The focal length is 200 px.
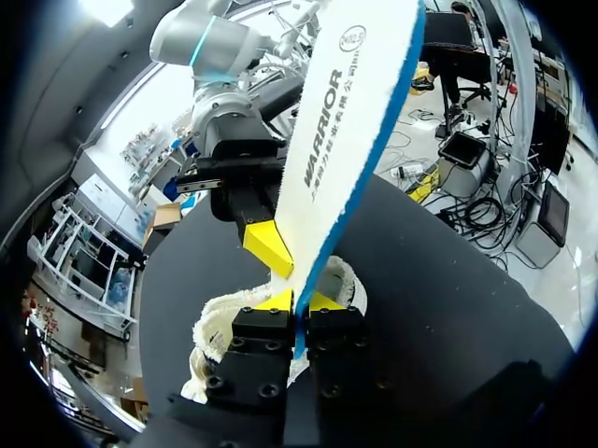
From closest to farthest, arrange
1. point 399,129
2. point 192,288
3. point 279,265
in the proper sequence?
point 279,265, point 192,288, point 399,129

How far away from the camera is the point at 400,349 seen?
13.9cm

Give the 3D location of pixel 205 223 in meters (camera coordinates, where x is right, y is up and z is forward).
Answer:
(-0.241, -0.010, 0.457)

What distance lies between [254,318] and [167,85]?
5002 mm

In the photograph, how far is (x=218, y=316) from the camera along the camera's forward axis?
14.9cm

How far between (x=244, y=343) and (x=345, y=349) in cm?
4.0

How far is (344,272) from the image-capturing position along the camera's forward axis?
0.159 m

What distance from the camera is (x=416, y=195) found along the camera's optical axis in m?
1.041

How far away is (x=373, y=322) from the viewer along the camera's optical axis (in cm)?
16.9

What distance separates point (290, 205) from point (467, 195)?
3.404 feet

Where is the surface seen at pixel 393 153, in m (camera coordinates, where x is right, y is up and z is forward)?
(0.735, 0.523, 1.385)

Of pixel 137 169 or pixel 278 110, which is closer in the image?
pixel 278 110

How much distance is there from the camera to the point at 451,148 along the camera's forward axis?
2.283ft

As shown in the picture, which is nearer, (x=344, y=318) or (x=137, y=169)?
(x=344, y=318)

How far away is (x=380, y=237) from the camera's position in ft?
0.730

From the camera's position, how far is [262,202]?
0.151 metres

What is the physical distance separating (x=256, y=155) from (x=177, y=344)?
1.199 feet

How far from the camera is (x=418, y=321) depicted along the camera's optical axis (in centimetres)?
14.7

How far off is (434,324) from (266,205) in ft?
0.632

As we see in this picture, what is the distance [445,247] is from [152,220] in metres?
1.752

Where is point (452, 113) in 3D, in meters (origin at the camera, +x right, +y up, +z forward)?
(1.420, 0.995, 1.237)

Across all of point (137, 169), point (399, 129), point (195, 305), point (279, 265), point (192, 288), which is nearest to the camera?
point (279, 265)
